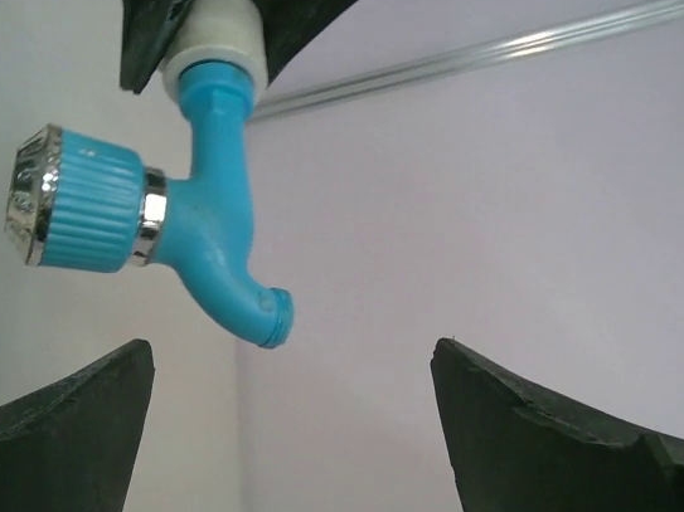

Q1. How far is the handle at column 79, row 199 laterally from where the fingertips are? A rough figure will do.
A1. 55 millimetres to the left

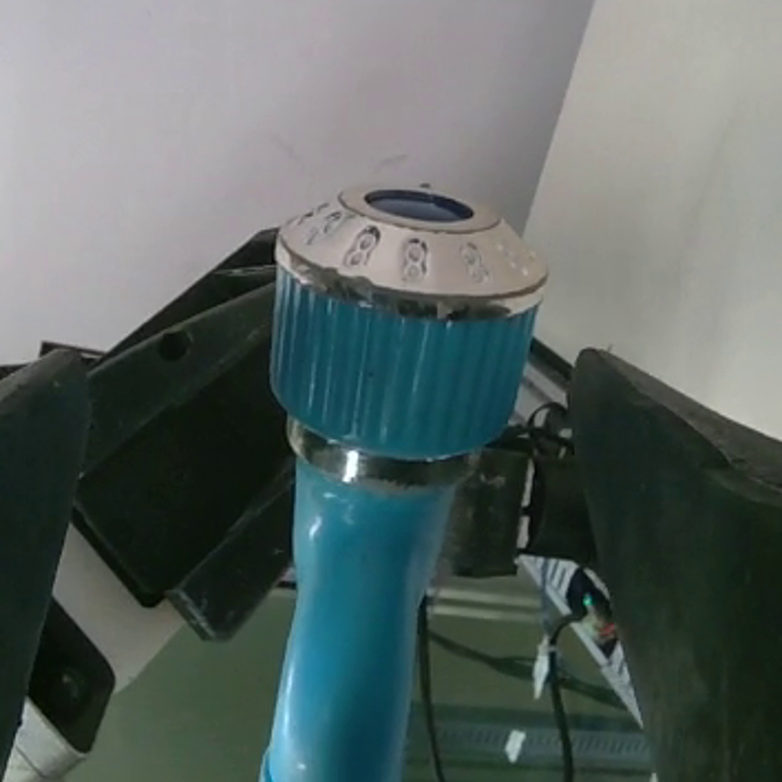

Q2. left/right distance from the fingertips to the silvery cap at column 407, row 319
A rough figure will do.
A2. 11 millimetres to the right

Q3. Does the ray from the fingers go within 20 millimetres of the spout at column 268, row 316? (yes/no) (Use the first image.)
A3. yes

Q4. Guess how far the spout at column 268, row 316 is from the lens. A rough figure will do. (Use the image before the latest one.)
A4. about 153 millimetres

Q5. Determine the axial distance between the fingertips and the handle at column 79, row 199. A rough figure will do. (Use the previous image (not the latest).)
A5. about 20 millimetres

